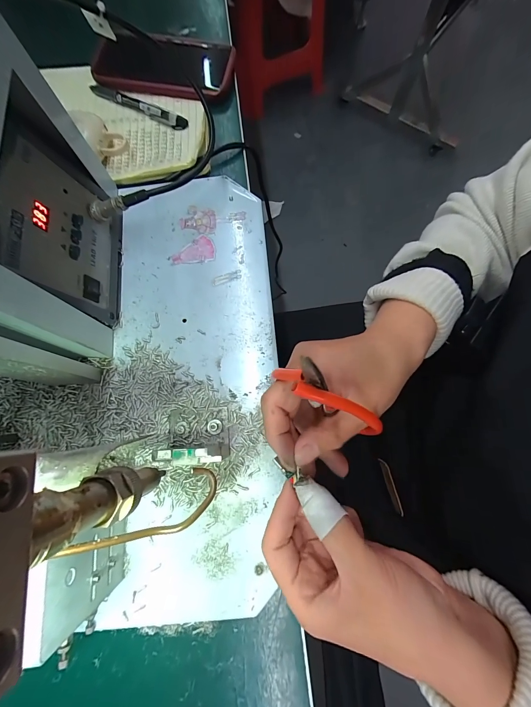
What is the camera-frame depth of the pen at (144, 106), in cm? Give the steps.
Edge pixels: (91, 85), (187, 127)
True size across the view ≈ 12.3 cm
Size in pixels = sqrt((187 - 91)^2 + (127 - 85)^2) = 105 px
Focal length ≈ 290 px
Distance = focal length * true size / size in pixels = 290 * 12.3 / 105 = 34.0 cm
